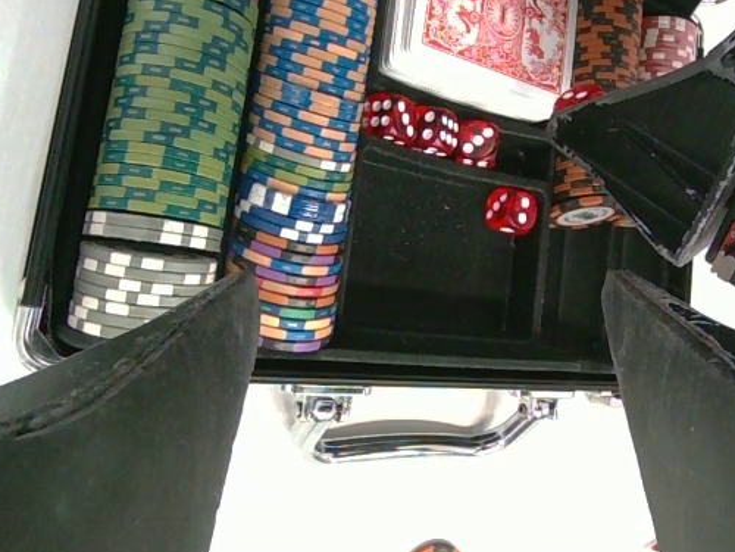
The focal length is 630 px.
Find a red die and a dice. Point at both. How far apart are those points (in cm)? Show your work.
Red die: pixel (437, 119), depth ≈ 25.9 cm
Dice: pixel (510, 215), depth ≈ 28.6 cm
Difference across the image ≈ 5.1 cm
Depth difference = 28.6 − 25.9 = 2.7 cm
Distance = √(difference across the image² + depth difference²) = √(5.1² + 2.7²) = 5.8 cm
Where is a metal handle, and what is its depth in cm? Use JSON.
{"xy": [324, 401], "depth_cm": 22.2}
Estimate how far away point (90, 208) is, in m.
0.183
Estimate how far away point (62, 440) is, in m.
0.071
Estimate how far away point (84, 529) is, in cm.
7.6
